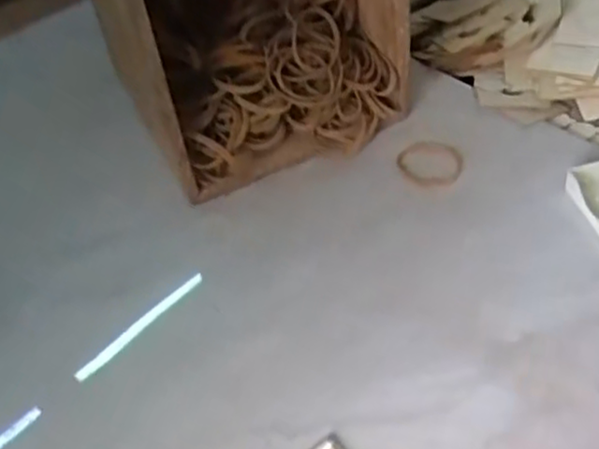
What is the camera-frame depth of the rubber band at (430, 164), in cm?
58.4
